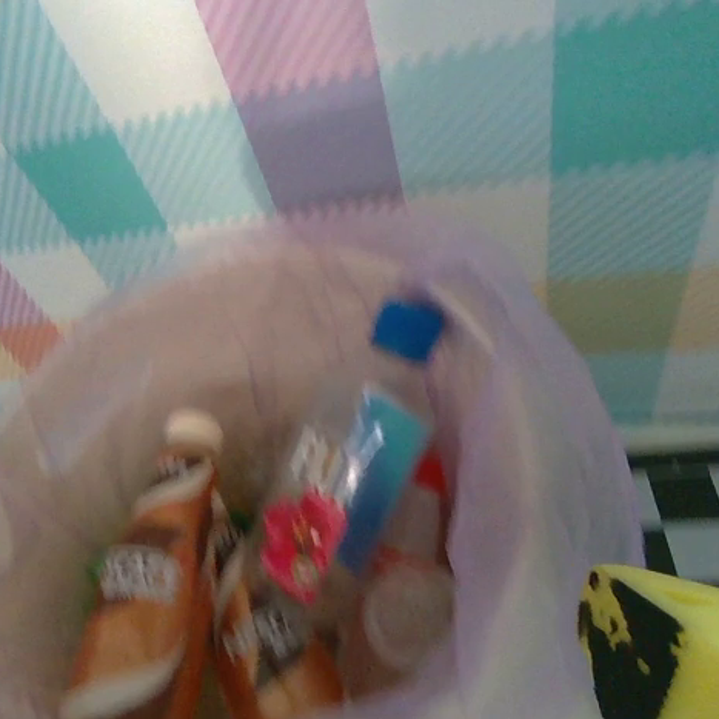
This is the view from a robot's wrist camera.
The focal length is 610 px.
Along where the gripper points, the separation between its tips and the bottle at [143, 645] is 11.2 cm.
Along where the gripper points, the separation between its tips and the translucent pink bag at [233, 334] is 27.5 cm.
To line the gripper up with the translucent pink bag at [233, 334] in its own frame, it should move 2.6 cm to the left and 7.1 cm down.
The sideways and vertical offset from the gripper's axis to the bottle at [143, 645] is 5.7 cm to the left and 14.8 cm down.
